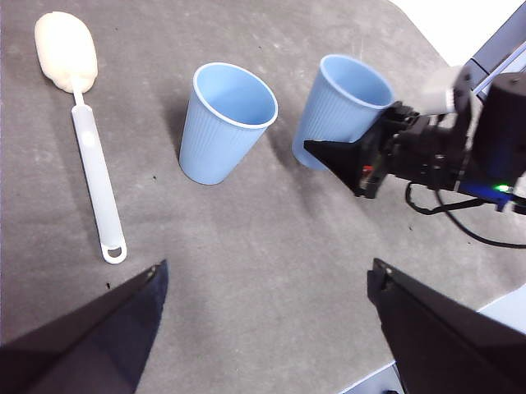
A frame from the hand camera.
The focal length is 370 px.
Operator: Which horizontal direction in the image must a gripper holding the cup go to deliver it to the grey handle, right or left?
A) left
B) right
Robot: A)
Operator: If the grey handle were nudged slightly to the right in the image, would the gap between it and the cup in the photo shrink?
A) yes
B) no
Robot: A)
